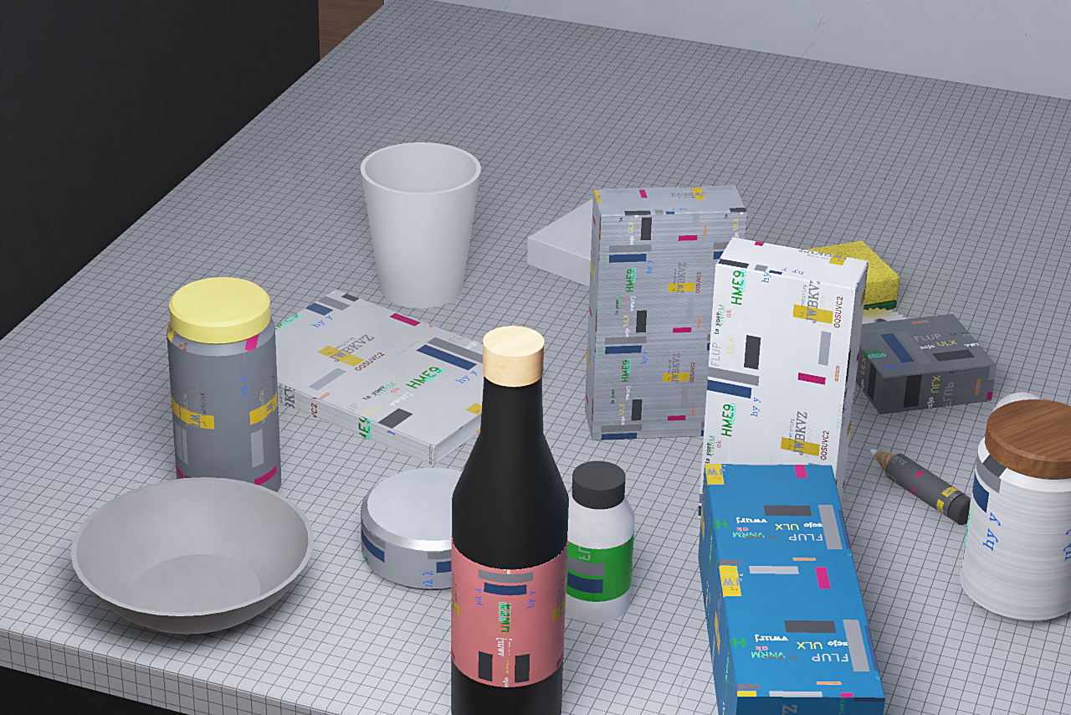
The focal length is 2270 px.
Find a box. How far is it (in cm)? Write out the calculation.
Location: (782, 357)
Edges: (707, 376), (853, 392)
Apparent size = √((853 − 707)² + (392 − 376)²) = 147 px
Actual size ≈ 8.6 cm
Distance from the camera = focal length × actual size ÷ apparent size = 2270 × 8.6 ÷ 147 = 132.8 cm
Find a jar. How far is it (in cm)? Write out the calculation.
Location: (224, 382)
Edges: (218, 277), (227, 478)
Apparent size = √((227 − 218)² + (478 − 277)²) = 201 px
Actual size ≈ 12.1 cm
Distance from the camera = focal length × actual size ÷ apparent size = 2270 × 12.1 ÷ 201 = 136.7 cm
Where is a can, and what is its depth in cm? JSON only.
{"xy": [411, 527], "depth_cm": 131.9}
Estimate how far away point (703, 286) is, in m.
1.420
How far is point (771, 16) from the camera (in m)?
2.018
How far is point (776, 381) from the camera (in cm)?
133.0
